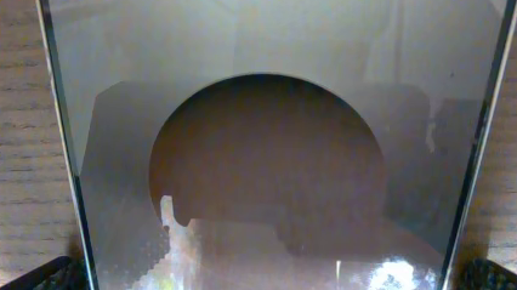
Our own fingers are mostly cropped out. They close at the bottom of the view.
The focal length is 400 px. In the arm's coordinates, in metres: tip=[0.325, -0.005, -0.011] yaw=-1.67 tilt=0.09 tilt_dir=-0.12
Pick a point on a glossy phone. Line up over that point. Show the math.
Glossy phone: at (273, 68)
Going straight down, the gripper lands at: (272, 281)
Gap right in the image: about 0.000 m
Gap up in the image: about 0.053 m
Image right, in the arm's axes = (cos(yaw), sin(yaw)) = (cos(-1.67), sin(-1.67)) = (-0.099, -0.995)
Image up, in the arm's axes = (-sin(yaw), cos(yaw)) = (0.995, -0.099)
Move = gap right * image right + gap up * image up = 0.000 * (-0.099, -0.995) + 0.053 * (0.995, -0.099) = (0.053, -0.005) m
Target = tip + move = (0.325, -0.005) + (0.053, -0.005) = (0.378, -0.010) m
Length of the move = sqrt(0.053^2 + (-0.005)^2) = 0.053 m
Lined up already (within 0.02 m)? 0.053 >= 0.02, so no
